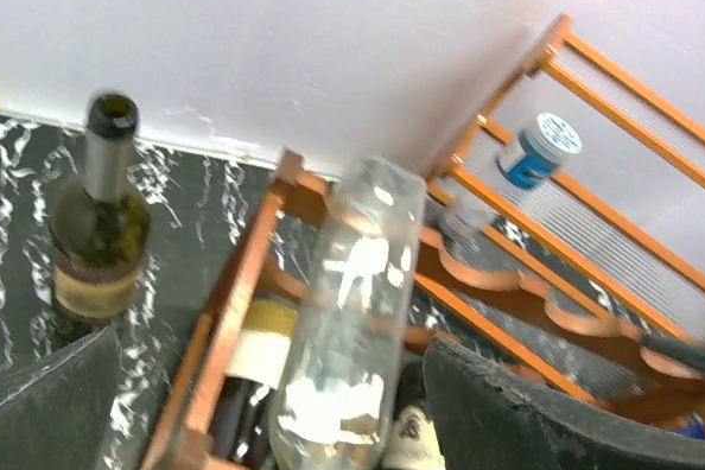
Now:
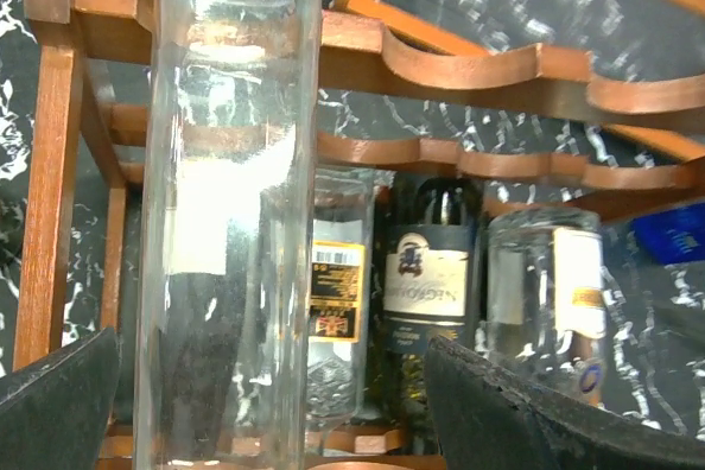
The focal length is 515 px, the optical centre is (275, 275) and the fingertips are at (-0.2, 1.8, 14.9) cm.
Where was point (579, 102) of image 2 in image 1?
[541, 315]
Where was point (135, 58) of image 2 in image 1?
[305, 218]
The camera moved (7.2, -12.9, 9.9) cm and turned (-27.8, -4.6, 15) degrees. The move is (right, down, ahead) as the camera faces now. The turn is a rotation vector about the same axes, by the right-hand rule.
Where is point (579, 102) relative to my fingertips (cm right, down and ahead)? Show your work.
Match in image 1: (541, 315)
Lens distortion: small
Without the rotation = (541, 315) rotated by (27.8, 4.6, -15) degrees = (599, -43)
Shift in y = -43 - 102 = -145 px
Pixels from centre = -43 - 275 = -318 px
Depth = (focal length · move down - pixels from centre · move ahead) / shift = (515 · (-12.9) - (-318) · 9.9) / (-145) = (-6643.5 - (-3148.2)) / (-145) = -3495.3 / (-145) = 24.1 cm
Right of the camera ≈ 14.4 cm
Down from the camera ≈ -8.2 cm
Offset = (right, down, depth) - fingertips = (14.4, -8.2, 24.1) - (-0.2, 1.8, 14.9) = (14.6, -10.0, 9.2) cm
Between the fingers? no
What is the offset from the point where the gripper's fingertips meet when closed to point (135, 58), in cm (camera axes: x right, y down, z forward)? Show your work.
Match in image 1: (305, 218)
Lens distortion: small
Without the rotation = (305, 218) rotated by (27.8, 4.6, -15) degrees = (301, -86)
Shift in x = 301 - 135 = 166 px
Pixels from centre = 301 - 275 = 26 px
Depth = (focal length · move right - pixels from centre · move ahead) / shift = (515 · 7.2 - 26 · 9.9) / 166 = (3708 - 257.4) / 166 = 3450.6 / 166 = 20.8 cm
Right of the camera = (x - centre x) · depth / focal length = (135 - 275) · 20.8 / 515 = -5.7 cm
Down from the camera = (y - centre y) · depth / focal length = (58 - 275) · 20.8 / 515 = -8.8 cm
Offset = (right, down, depth) - fingertips = (-5.7, -8.8, 20.8) - (-0.2, 1.8, 14.9) = (-5.5, -10.6, 5.9) cm
Between the fingers? no
